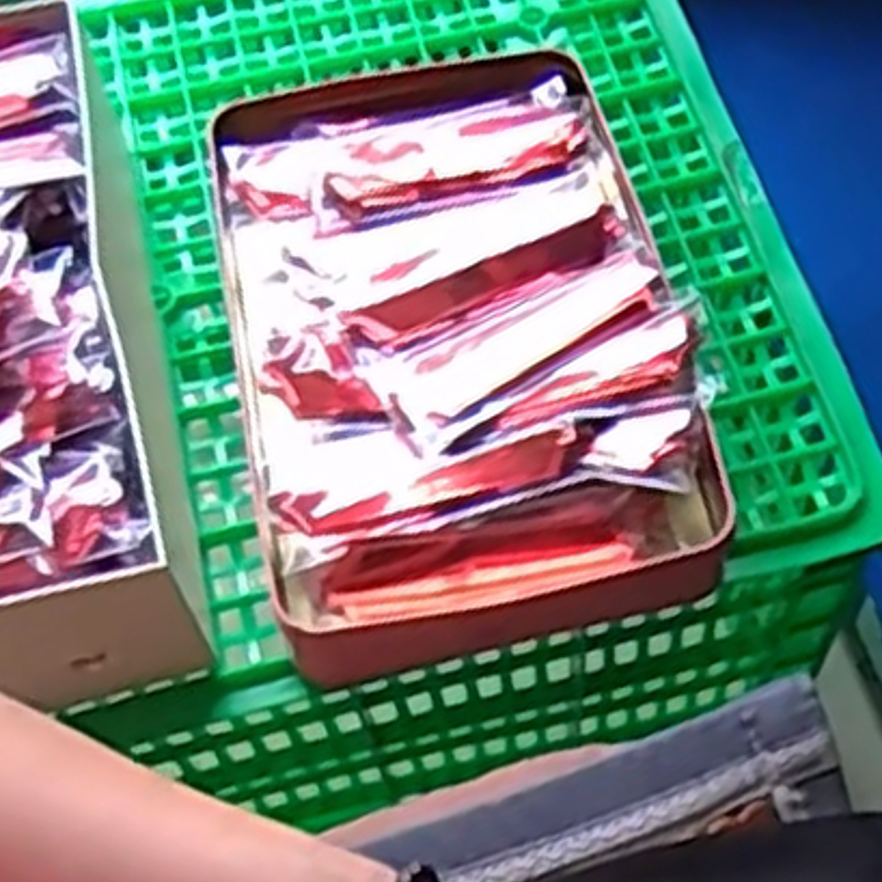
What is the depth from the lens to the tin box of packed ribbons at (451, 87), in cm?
69.1
